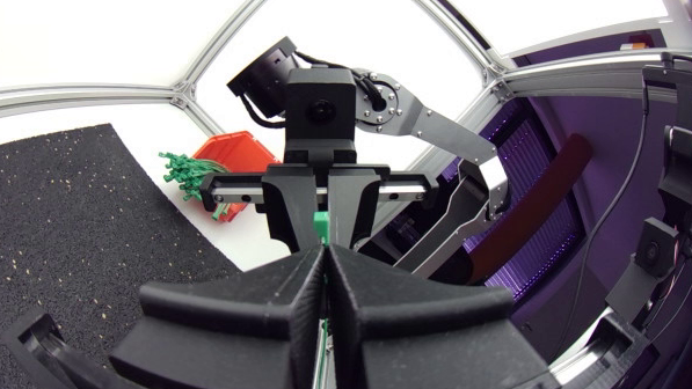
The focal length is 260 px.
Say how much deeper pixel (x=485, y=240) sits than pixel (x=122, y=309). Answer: 1.954 metres
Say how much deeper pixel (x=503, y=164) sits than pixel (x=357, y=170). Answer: 2.305 metres
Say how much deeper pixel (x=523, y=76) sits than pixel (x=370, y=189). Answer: 0.378 metres
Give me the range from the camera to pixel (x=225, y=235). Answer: 0.488 metres
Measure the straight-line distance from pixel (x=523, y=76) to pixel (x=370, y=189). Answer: 0.668 metres
